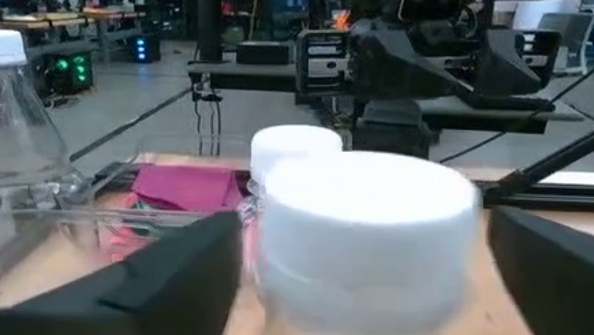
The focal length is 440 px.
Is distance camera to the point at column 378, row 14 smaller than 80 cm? yes
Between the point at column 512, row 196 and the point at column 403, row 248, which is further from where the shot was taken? point at column 512, row 196
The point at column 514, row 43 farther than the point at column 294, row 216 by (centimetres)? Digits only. 23.0
